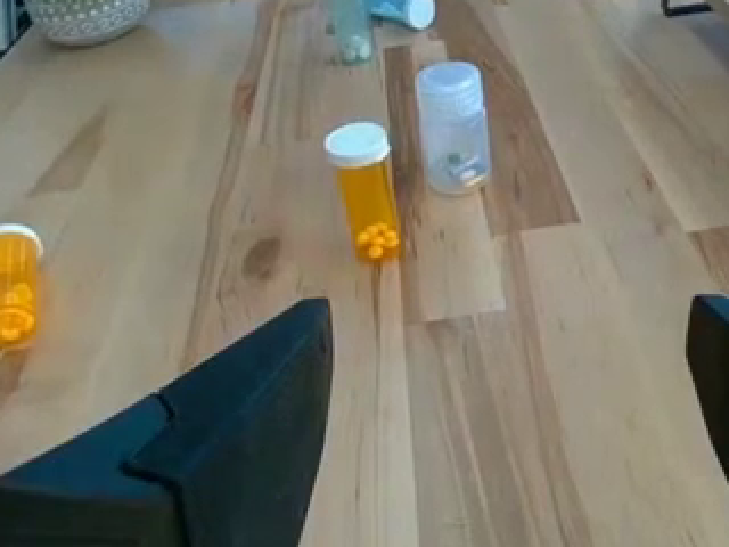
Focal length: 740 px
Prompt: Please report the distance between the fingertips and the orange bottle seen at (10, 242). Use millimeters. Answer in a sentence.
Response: The straight-line distance between the gripper tips and the orange bottle seen at (10, 242) is 329 millimetres.

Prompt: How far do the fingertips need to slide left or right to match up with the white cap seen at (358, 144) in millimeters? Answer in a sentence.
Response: The lateral shift required before the jaws line up with the white cap seen at (358, 144) is 51 millimetres to the left.

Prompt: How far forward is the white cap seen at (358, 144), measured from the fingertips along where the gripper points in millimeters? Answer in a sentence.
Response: In the gripper's forward direction, the gap from the tips to the white cap seen at (358, 144) measures 207 millimetres.

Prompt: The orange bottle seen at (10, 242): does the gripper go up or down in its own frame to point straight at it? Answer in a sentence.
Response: In the gripper's own frame, the vertical direction toward the orange bottle seen at (10, 242) is down.

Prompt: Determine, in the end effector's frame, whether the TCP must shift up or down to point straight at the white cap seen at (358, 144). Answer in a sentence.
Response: For pointing at the white cap seen at (358, 144), the required vertical shift in the gripper's frame is down.

